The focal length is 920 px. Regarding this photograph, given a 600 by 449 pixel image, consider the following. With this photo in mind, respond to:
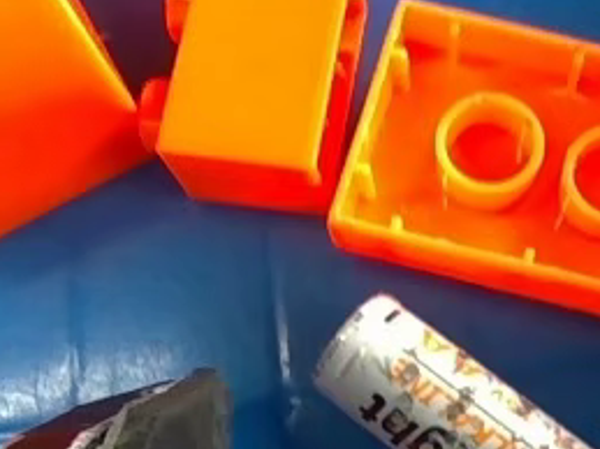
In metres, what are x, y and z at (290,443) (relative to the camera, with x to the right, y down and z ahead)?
(-0.001, 0.026, 0.110)

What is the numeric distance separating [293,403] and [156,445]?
1.35 inches

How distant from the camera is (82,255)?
0.396 ft

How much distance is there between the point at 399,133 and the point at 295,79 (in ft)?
0.049

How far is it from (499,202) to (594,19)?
32mm

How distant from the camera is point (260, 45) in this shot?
110 mm

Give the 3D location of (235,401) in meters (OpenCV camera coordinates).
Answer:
(-0.008, 0.022, 0.112)

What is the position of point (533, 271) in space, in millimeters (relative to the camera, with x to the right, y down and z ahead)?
(27, 5, 102)

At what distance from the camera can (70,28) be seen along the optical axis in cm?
10.2

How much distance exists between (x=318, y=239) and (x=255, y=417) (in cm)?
2.3

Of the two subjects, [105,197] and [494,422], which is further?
[105,197]

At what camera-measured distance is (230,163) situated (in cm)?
10.7

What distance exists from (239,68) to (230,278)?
0.026 metres

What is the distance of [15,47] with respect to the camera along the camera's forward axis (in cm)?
10.1

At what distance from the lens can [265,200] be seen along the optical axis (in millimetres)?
116

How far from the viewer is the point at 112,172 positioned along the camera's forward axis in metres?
0.121

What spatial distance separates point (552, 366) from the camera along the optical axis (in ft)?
0.355

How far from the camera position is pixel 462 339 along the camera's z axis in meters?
0.111

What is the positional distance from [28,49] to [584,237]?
0.065 m
